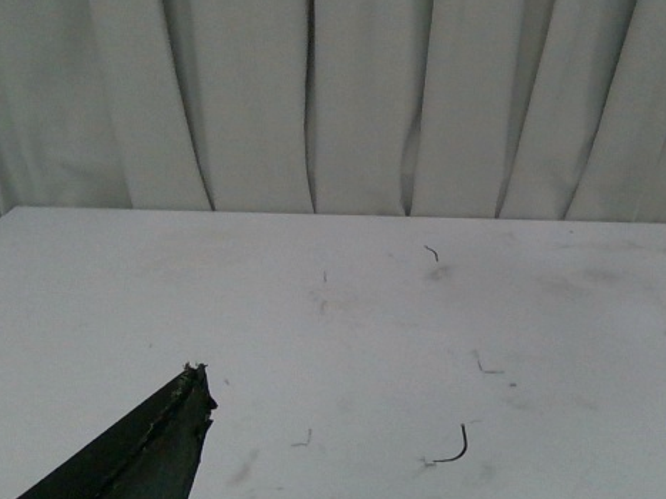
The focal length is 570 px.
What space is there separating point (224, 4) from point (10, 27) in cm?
21.8

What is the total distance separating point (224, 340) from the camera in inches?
19.98

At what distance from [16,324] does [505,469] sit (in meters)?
0.44

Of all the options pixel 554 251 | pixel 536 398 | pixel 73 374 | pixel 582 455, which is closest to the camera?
pixel 582 455

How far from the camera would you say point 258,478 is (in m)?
0.38

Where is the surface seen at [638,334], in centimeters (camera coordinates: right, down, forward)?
(28.2, 7.9, 50.1)

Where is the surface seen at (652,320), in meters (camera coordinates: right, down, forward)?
(0.307, 0.068, 0.519)

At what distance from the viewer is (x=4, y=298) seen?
0.56 metres

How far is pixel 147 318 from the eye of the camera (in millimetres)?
534

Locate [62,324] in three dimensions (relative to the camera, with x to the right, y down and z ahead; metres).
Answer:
(-0.242, 0.067, 0.531)

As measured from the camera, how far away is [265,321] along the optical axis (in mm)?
528

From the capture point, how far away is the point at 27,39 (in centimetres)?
59.7

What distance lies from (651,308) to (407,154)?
30.6 centimetres

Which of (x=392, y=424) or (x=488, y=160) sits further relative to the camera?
(x=488, y=160)

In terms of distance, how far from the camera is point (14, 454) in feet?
1.33

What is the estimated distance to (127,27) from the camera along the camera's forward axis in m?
0.57

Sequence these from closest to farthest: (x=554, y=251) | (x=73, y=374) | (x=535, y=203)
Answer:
(x=73, y=374), (x=554, y=251), (x=535, y=203)

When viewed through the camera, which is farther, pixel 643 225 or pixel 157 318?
pixel 643 225

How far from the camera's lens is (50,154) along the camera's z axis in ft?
2.22

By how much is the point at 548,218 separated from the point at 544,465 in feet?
1.24

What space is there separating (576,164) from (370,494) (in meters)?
0.45

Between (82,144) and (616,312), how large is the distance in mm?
603
